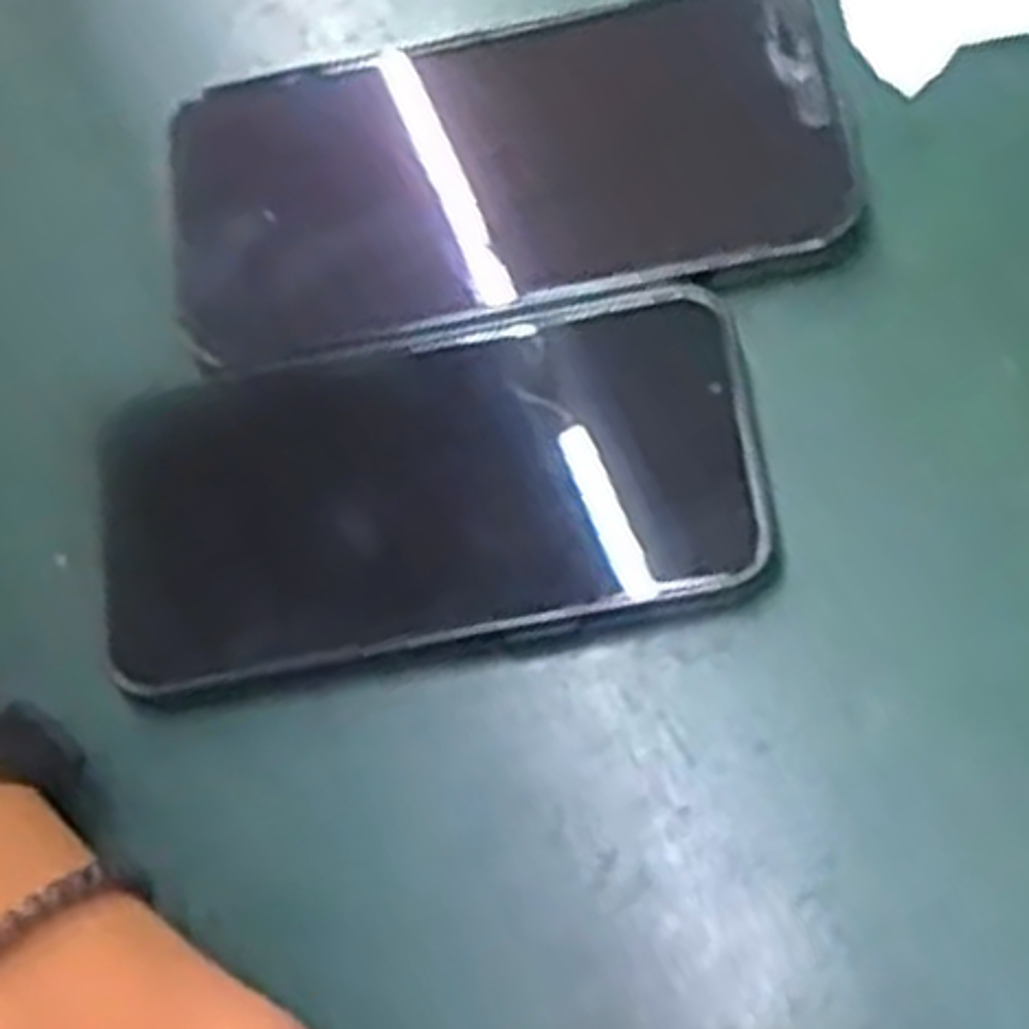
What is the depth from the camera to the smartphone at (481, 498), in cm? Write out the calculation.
Edges: (102, 563), (760, 434)
True size across the view ≈ 14.7 cm
Apparent size = √((760 − 102)² + (563 − 434)²) = 671 px
Focal length ≈ 1650 px
Distance = focal length × true size / apparent size = 1650 × 14.7 / 671 = 36.1 cm
